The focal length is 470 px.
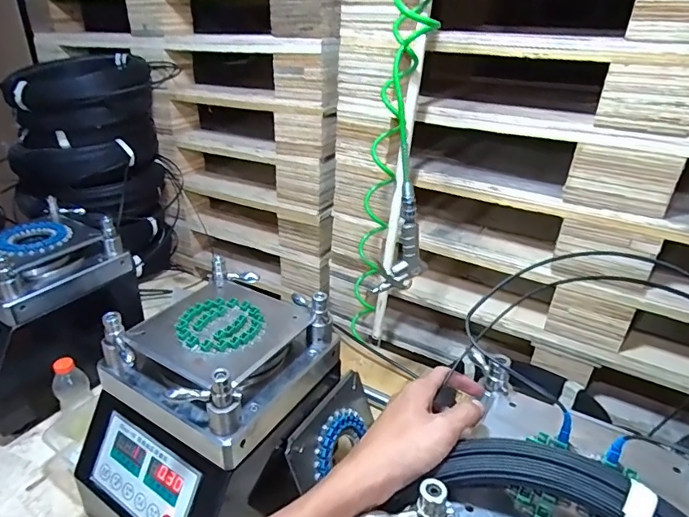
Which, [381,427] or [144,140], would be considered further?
[144,140]

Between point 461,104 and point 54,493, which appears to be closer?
point 54,493

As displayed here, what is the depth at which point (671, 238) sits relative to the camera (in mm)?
732

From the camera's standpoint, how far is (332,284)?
3.683 feet

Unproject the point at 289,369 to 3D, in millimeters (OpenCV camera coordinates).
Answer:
(-67, 133, 559)

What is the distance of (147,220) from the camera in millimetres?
1130

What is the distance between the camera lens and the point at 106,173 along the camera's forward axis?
1.048 metres

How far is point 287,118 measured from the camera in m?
1.023

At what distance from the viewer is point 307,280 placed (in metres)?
1.206

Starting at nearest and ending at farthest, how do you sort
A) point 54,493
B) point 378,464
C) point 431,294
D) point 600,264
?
1. point 378,464
2. point 54,493
3. point 600,264
4. point 431,294

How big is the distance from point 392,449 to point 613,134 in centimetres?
61.1

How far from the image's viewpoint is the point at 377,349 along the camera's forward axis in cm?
99.8

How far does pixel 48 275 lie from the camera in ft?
2.392

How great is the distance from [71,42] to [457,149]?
1031 millimetres

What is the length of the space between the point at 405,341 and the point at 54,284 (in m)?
0.704

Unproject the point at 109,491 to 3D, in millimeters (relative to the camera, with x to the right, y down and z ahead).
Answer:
(-278, 275, 533)

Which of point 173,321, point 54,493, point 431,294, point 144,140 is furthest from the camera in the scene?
point 144,140

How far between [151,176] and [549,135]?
90.7 centimetres

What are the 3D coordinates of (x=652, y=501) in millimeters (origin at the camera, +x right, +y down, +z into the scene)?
(202, 160, 325)

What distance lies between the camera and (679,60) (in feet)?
2.136

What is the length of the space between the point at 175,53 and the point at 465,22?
76.6 cm

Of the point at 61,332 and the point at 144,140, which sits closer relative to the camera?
the point at 61,332

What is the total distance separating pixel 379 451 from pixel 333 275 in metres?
0.760
